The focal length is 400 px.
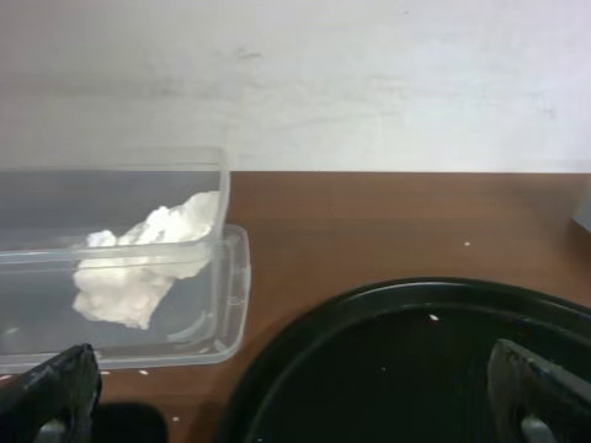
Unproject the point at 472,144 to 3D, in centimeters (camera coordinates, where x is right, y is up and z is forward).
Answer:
(27.7, 12.0, 62.3)

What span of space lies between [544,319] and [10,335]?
1.383ft

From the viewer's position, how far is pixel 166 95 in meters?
0.574

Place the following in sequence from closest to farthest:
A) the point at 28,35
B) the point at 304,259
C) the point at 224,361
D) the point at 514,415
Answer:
1. the point at 514,415
2. the point at 224,361
3. the point at 304,259
4. the point at 28,35

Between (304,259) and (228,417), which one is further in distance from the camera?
(304,259)

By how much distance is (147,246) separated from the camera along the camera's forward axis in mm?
257

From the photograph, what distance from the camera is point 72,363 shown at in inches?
3.33

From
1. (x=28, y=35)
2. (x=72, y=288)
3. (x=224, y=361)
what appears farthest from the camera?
(x=28, y=35)

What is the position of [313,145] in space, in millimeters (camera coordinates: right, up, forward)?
(28, 116, 616)

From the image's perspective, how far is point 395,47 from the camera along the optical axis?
1.801ft

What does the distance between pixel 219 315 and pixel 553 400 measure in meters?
0.297

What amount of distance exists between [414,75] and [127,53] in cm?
40.1

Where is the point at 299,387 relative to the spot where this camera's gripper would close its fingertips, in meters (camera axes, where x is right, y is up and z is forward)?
(0.004, -0.085, 0.191)

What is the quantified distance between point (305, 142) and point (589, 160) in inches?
18.26

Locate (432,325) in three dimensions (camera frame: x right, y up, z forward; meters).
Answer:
(0.118, -0.089, 0.341)

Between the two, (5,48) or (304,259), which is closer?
(304,259)

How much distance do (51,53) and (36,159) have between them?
0.167 meters

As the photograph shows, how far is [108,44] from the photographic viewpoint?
539 millimetres

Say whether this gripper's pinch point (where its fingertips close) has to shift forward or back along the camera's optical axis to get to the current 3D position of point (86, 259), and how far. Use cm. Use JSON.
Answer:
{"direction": "forward", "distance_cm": 15.6}

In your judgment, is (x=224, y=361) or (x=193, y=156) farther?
(x=193, y=156)

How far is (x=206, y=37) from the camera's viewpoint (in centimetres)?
53.7

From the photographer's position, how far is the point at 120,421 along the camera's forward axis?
232mm

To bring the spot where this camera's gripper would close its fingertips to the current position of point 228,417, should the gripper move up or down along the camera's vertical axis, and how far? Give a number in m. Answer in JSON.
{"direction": "down", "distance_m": 0.087}

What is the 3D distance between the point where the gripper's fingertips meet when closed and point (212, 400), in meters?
0.214

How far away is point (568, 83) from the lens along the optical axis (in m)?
0.580

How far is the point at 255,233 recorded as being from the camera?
475 mm

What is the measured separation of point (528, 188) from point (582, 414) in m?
0.614
